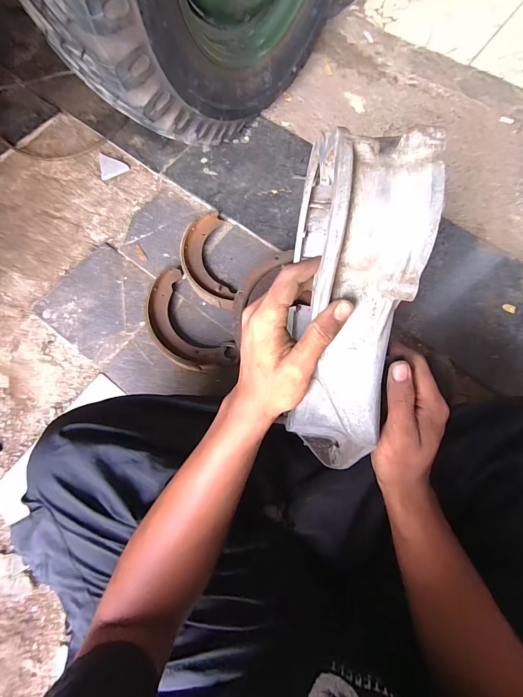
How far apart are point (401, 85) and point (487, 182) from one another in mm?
376

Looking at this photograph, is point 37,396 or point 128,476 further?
point 37,396

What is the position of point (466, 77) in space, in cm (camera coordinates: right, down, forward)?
(56.1, -74.6, 82.5)

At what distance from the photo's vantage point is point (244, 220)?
28.51 inches

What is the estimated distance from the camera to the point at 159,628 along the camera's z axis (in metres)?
0.33

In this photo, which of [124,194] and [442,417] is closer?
[442,417]

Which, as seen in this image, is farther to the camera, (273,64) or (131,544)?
(273,64)

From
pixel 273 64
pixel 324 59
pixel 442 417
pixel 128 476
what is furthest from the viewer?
pixel 324 59

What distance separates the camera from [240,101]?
671mm

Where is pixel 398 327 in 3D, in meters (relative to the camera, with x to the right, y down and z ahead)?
(0.268, -0.046, 0.640)

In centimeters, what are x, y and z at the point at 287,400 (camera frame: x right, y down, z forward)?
(2.2, 3.9, 27.6)

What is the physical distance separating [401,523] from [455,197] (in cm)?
69.6

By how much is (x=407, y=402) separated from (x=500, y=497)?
7.47 inches

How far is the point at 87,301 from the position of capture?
27.38 inches

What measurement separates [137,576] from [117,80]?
626 millimetres

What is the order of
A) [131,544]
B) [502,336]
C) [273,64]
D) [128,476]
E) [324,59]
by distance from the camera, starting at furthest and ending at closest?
[324,59]
[273,64]
[502,336]
[128,476]
[131,544]

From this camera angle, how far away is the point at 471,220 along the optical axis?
709mm

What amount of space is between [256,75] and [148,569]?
86.1 centimetres

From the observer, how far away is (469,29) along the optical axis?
2.861ft

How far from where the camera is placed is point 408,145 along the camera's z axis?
0.20 meters

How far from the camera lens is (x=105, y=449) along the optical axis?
37.4cm

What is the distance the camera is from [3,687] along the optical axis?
1.807ft

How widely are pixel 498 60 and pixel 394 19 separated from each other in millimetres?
323
